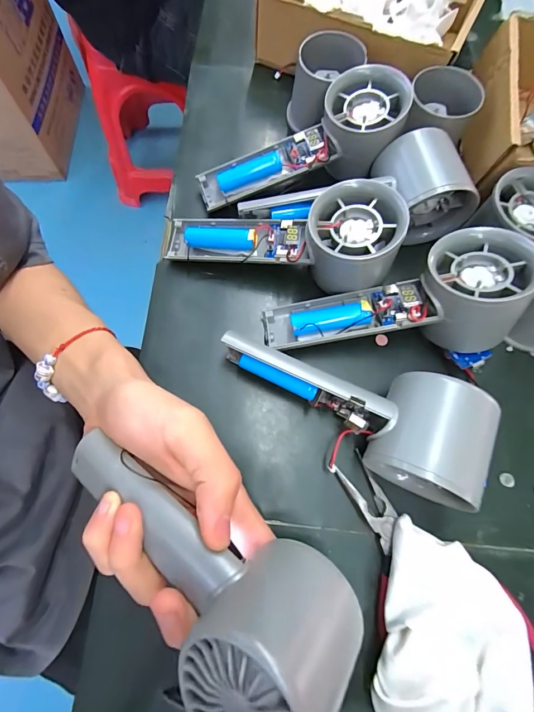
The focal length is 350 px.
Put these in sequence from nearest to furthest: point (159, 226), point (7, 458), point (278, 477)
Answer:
point (278, 477), point (7, 458), point (159, 226)

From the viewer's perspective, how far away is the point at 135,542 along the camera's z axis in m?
0.162

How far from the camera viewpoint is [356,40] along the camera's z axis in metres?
0.265

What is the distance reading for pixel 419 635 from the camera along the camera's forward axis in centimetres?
18.7

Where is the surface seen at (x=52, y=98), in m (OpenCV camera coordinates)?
(-0.664, -0.797, 1.003)

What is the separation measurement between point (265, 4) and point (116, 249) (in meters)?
1.034

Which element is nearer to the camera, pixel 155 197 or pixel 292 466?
pixel 292 466

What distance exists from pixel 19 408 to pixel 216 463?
25.4cm

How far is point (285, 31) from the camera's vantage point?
0.283 meters

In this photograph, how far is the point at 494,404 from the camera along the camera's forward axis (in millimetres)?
197

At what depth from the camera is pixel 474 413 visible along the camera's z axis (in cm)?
19.1

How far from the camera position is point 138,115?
1.201 m

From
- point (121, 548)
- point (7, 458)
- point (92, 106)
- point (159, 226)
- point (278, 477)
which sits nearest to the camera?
point (121, 548)

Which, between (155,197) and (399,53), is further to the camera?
(155,197)

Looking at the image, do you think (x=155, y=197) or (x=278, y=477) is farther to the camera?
(x=155, y=197)

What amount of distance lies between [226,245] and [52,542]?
29.7cm

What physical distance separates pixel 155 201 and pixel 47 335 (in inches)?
38.75

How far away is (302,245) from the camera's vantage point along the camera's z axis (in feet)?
0.768

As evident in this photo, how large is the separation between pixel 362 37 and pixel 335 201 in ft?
0.498

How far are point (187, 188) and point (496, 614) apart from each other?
33.9cm

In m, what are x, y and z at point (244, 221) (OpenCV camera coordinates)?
(-0.018, -0.098, 0.249)

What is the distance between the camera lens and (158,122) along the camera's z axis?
3.942ft

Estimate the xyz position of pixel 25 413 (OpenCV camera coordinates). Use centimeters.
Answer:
(-22.3, 5.1, 31.1)
